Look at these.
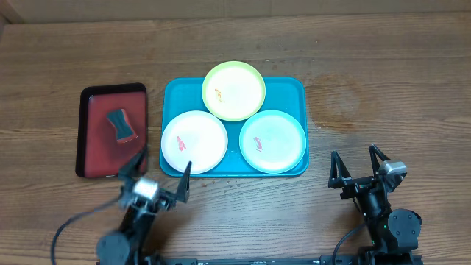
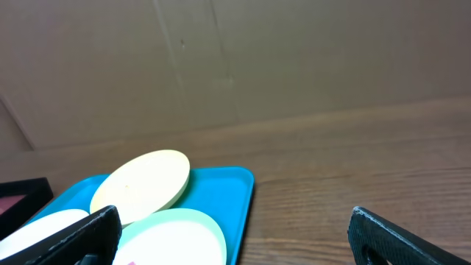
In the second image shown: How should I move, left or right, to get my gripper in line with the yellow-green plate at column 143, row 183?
Left
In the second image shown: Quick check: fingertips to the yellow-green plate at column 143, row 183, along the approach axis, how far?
Roughly 31.2 cm
